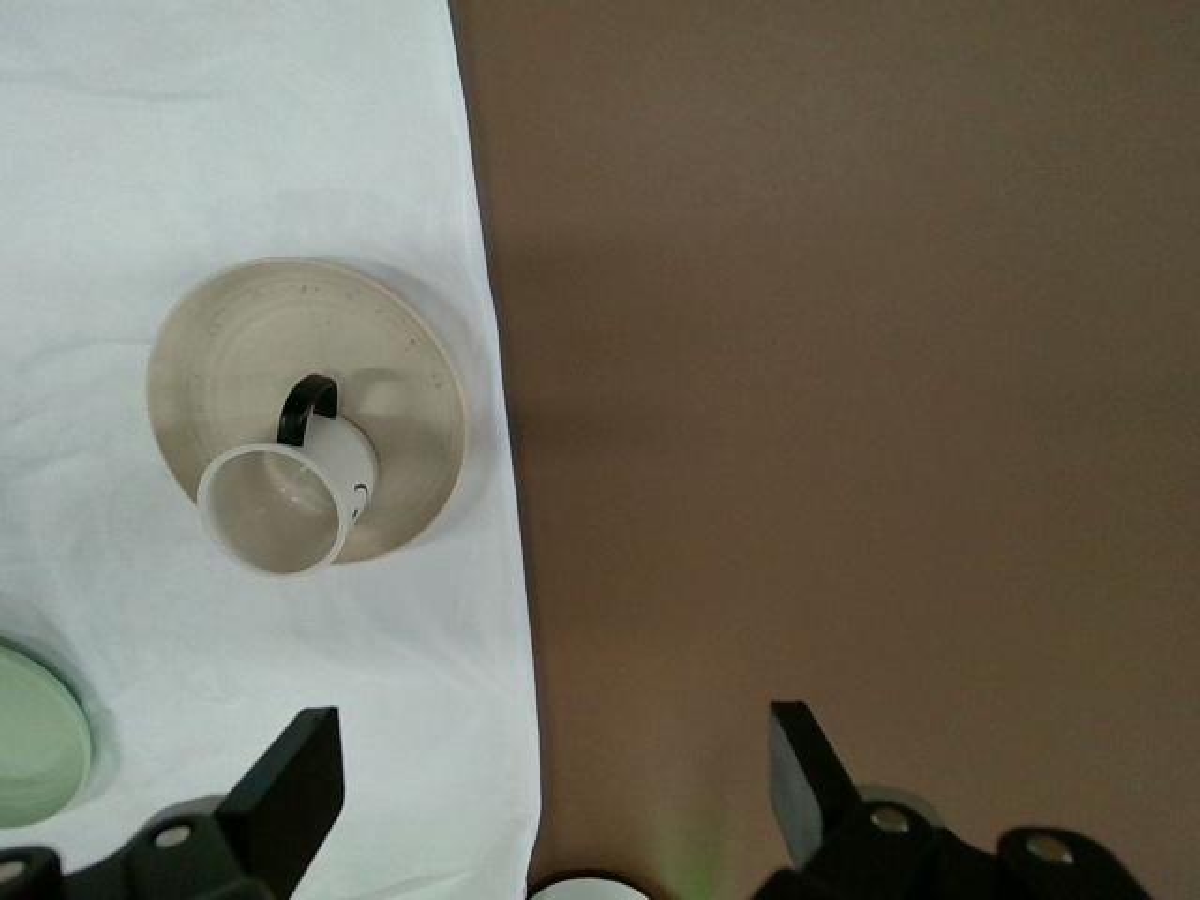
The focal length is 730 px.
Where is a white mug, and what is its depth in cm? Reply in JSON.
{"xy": [282, 505], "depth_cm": 53.6}
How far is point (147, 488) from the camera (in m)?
0.550
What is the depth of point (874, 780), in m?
0.631
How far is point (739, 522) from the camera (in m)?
0.550
